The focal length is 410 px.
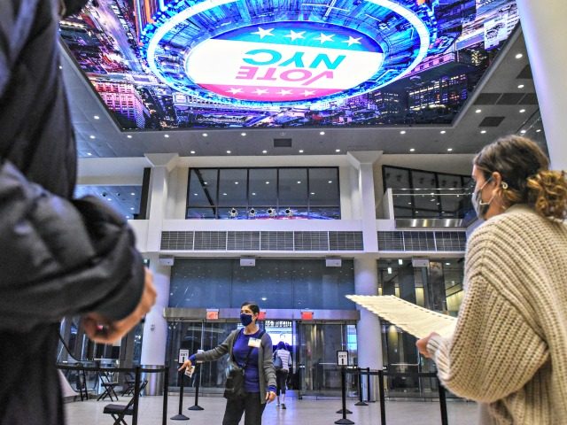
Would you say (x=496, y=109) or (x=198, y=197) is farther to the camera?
(x=198, y=197)

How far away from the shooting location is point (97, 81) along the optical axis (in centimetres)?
1189

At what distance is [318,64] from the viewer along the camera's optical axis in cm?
1130

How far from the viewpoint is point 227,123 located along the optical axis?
46.2 feet

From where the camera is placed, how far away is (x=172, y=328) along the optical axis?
16.1 metres

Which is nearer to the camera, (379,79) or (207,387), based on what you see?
(379,79)

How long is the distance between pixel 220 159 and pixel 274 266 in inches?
194

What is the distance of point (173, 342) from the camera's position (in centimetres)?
1598

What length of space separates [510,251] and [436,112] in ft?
44.4

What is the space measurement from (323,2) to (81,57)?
6.55 m

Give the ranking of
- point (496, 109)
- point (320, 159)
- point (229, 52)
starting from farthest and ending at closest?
point (320, 159)
point (496, 109)
point (229, 52)

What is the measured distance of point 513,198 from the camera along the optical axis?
133 centimetres

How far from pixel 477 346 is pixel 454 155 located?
16600 millimetres

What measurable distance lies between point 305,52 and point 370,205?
262 inches

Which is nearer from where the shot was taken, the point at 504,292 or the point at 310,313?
the point at 504,292

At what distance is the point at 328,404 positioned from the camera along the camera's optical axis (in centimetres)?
1219

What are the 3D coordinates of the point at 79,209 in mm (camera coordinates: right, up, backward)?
(-260, 4, -527)

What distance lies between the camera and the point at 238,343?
4.52 meters

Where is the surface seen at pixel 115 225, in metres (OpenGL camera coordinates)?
(-0.22, -0.02, -0.53)

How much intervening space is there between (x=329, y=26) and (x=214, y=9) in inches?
110

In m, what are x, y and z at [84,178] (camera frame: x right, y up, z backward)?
(-8.56, 1.47, -17.83)

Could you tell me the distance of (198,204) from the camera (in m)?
17.4

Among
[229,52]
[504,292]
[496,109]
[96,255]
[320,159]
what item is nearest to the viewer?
[96,255]
